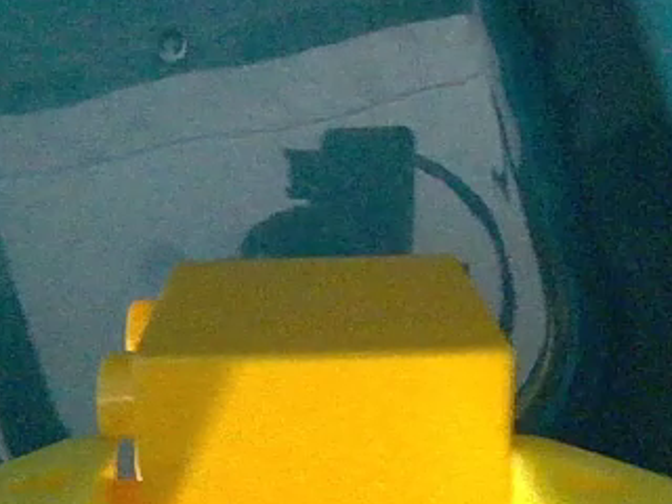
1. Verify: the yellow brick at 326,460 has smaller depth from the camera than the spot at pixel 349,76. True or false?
True.
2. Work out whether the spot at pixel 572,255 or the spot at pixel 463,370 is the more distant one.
The spot at pixel 572,255.
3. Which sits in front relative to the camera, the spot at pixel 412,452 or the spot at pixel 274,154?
The spot at pixel 412,452.
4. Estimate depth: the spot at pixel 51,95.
17.5 cm.
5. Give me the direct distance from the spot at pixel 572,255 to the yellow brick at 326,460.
10.0 cm.
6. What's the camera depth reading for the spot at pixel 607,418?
16.7 cm.
